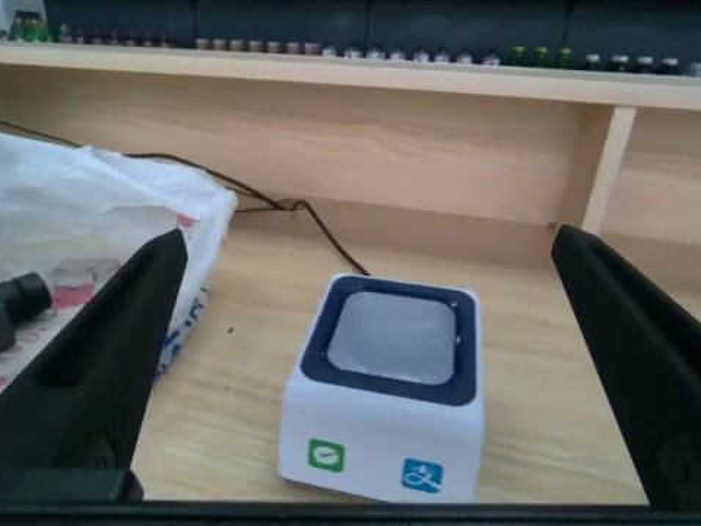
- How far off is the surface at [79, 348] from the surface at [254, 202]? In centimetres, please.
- 52.0 cm
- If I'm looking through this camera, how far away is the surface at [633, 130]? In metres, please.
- 0.482 m
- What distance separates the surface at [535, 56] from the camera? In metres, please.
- 1.606 m
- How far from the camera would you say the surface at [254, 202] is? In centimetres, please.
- 59.0 cm
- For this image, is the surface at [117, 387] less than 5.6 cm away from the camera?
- nope
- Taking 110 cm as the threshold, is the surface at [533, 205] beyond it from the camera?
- nope
